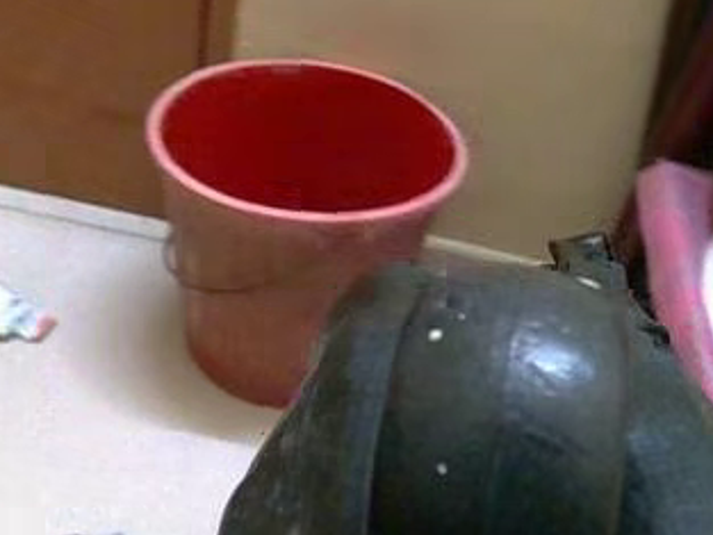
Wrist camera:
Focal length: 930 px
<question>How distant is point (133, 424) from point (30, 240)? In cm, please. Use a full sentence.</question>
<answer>Between point (30, 240) and point (133, 424), the distance is 31.2 cm.</answer>
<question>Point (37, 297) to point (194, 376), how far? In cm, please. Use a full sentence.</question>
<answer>The 3D distance between point (37, 297) and point (194, 376) comes to 21.4 cm.</answer>
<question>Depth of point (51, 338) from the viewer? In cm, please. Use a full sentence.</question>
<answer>The depth of point (51, 338) is 105.1 cm.</answer>
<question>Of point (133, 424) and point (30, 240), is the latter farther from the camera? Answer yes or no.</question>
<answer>yes</answer>
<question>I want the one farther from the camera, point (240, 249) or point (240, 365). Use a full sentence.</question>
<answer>As for point (240, 249) and point (240, 365), the farther away is point (240, 365).</answer>
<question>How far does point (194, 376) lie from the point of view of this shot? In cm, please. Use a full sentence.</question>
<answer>Point (194, 376) sits 103.9 cm from the camera.</answer>
